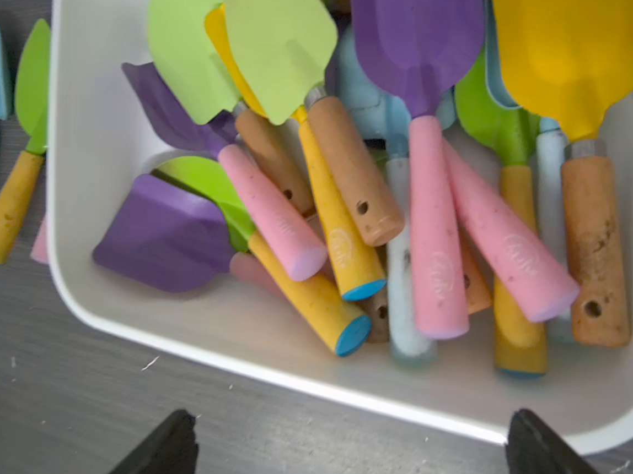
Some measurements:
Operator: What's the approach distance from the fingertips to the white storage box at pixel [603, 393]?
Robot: Depth-wise, along the approach, the white storage box at pixel [603, 393] lies in front of the fingers by 0.05 metres.
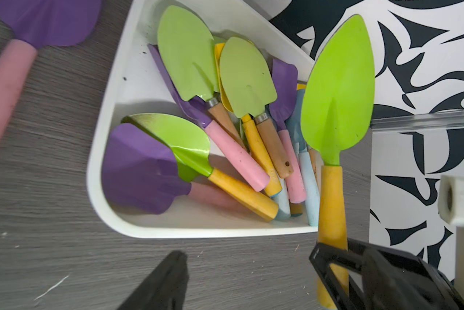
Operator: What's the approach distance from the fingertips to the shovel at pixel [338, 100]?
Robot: Depth-wise, along the approach, the shovel at pixel [338, 100] lies in front of the fingers by 0.12 metres.
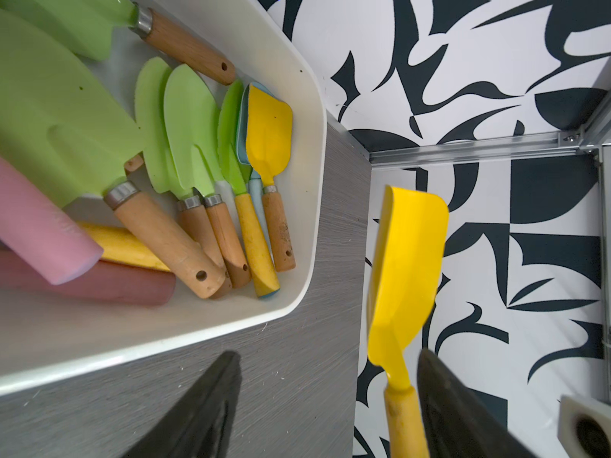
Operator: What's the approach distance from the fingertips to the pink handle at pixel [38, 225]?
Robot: Depth-wise, along the approach, the pink handle at pixel [38, 225] lies in front of the fingers by 0.05 metres.
